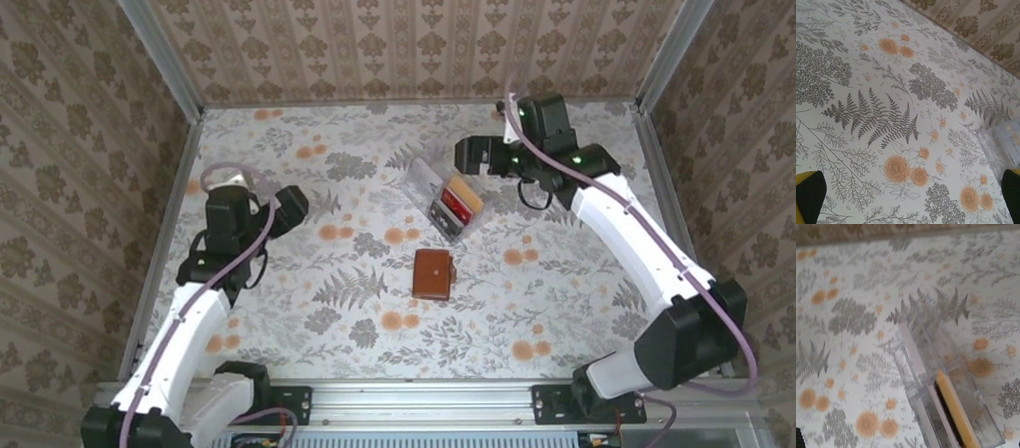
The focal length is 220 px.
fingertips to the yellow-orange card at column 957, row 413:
0.164 metres
